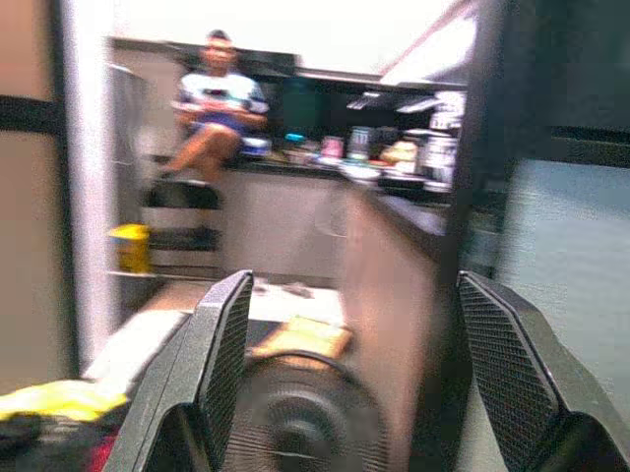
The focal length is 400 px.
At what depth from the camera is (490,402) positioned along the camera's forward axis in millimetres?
91

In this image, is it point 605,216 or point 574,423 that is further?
point 605,216

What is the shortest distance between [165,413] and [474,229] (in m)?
0.443

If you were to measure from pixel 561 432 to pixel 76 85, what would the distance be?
1367 mm

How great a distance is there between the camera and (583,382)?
0.069 m

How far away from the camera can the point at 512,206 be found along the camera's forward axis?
43.6cm

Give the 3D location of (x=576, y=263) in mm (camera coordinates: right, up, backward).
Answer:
(296, -37, -451)

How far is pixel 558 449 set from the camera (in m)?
0.071

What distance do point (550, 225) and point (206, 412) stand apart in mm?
465

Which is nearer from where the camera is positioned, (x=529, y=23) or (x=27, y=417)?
(x=529, y=23)

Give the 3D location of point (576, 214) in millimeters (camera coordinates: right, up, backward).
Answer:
(288, 18, -438)

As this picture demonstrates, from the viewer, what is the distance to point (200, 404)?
0.069m

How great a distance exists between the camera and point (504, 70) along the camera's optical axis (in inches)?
16.27

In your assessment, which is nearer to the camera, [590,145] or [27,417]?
[590,145]

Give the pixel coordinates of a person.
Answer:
(218, 110)

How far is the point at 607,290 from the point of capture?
0.460 metres

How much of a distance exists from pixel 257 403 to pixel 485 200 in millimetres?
496

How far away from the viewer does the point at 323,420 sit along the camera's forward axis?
66.1 centimetres
